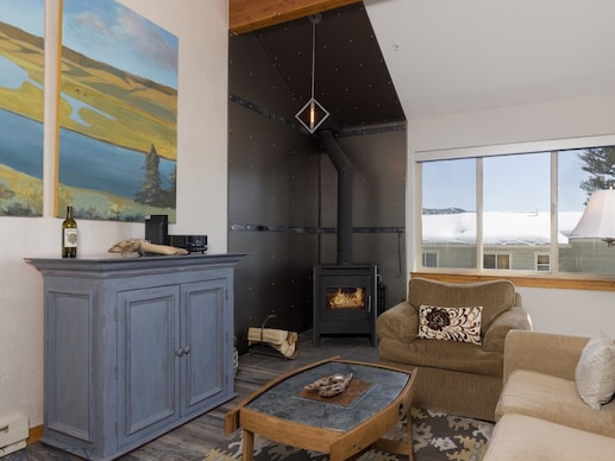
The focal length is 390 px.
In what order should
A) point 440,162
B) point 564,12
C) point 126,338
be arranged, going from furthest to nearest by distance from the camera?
point 440,162, point 564,12, point 126,338

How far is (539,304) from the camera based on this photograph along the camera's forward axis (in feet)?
13.4

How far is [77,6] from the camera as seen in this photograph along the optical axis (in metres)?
2.56

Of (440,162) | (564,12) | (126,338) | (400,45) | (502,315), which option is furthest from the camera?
(440,162)

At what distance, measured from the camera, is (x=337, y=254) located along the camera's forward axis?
4.79m

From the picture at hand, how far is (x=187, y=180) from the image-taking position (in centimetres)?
342

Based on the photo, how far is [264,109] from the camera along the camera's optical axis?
4.40m

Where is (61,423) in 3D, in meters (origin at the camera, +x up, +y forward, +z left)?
(-1.07, 2.25, 1.35)

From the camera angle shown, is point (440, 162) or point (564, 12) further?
point (440, 162)

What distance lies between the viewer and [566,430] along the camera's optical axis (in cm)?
146

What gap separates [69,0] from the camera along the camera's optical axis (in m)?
2.52

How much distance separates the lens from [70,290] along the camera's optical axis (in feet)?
7.24

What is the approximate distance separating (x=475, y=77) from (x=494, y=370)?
10.2 ft

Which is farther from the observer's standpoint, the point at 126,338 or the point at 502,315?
the point at 502,315

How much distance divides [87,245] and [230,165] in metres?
1.62

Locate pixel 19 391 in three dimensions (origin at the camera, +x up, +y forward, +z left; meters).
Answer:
(-0.91, 2.31, 1.61)

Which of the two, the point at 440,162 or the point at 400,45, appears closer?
the point at 400,45

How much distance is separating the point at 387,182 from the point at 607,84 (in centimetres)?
245

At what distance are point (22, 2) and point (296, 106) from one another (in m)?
3.00

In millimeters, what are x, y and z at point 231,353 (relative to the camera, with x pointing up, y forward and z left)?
(-897, 2894, 548)

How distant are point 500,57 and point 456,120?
0.87 metres

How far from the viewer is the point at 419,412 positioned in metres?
2.56

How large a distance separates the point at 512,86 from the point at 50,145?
4.16 metres
